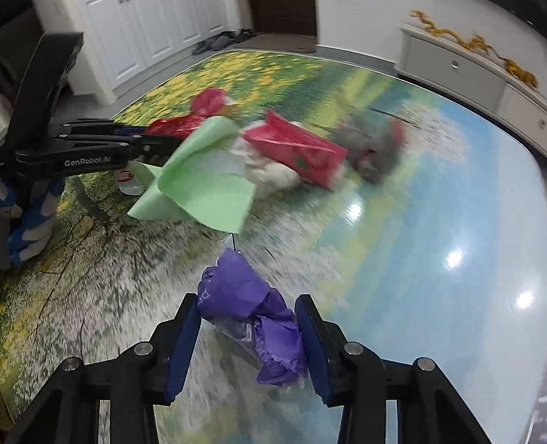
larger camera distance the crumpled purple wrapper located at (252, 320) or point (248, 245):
point (248, 245)
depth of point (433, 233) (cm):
16
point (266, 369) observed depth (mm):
89
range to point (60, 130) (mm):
142
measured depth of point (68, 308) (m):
0.14
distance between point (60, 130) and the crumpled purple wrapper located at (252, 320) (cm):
21
